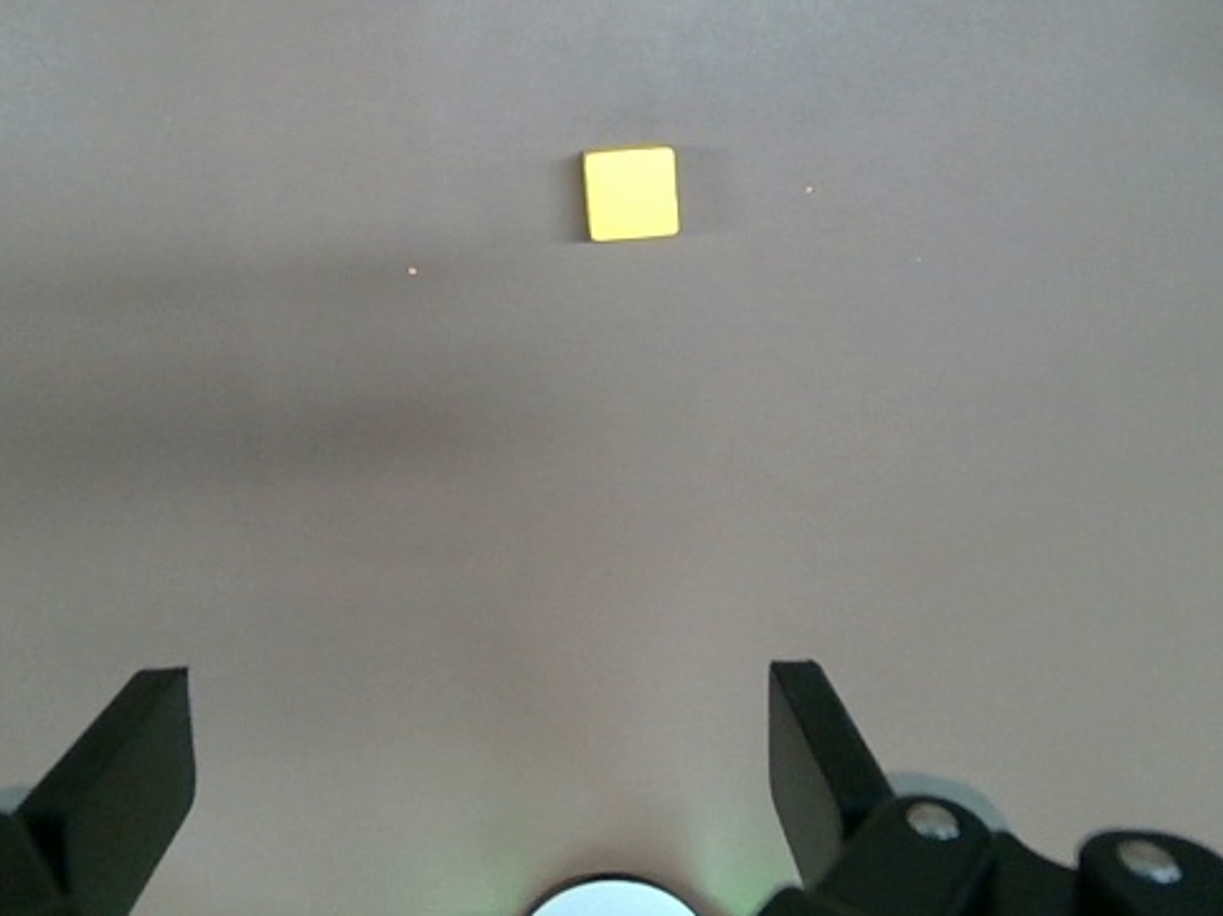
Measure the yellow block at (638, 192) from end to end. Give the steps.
Actual size: about 5.0 cm
Opposite edges: (588, 196), (677, 190)
Apparent size = sqrt((677 - 588)^2 + (196 - 190)^2) = 89 px
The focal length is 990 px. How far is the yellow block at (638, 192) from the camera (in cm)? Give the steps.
Depth = focal length * actual size / apparent size = 990 * 5.0 / 89 = 55.6 cm
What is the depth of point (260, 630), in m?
0.672
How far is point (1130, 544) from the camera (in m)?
0.646
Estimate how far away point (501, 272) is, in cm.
61.3
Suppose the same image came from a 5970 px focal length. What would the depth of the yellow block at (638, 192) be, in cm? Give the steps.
Depth = focal length * actual size / apparent size = 5970 * 5.0 / 89 = 335.4 cm
